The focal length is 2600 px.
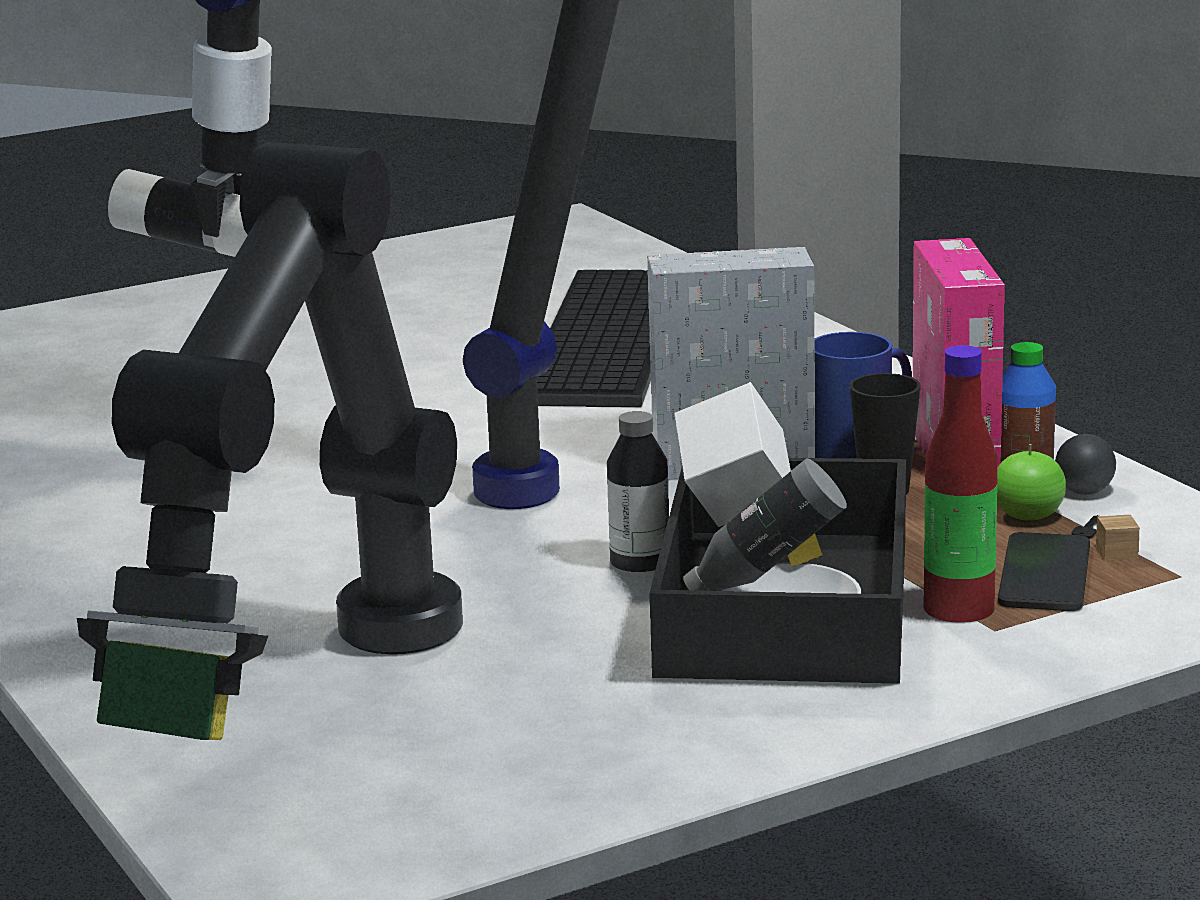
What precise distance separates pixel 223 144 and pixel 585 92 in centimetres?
39.8

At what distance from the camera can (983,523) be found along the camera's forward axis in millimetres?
2155

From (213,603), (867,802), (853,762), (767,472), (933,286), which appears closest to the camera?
(213,603)

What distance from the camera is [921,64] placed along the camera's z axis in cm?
595.2

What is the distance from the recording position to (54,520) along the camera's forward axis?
97.05 inches

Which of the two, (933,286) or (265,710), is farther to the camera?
(933,286)

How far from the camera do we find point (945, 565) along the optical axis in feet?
7.11

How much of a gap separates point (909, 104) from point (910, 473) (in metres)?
3.67

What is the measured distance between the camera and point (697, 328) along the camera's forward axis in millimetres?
2451

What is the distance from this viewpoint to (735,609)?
81.69 inches

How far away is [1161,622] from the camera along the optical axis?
2.17 meters

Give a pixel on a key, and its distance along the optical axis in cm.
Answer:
(1086, 529), 235.0 cm

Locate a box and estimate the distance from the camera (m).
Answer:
(730, 451), 2.204 m

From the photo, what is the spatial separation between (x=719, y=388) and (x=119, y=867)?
1.09m

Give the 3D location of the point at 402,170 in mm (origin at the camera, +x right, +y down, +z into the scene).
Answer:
(-462, -653, 6065)

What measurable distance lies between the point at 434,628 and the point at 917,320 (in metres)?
0.65

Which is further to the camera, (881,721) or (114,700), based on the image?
(881,721)

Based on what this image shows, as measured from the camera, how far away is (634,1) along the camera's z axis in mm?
6197

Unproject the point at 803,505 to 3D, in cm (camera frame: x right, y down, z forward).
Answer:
(16.7, 4.6, 212.8)
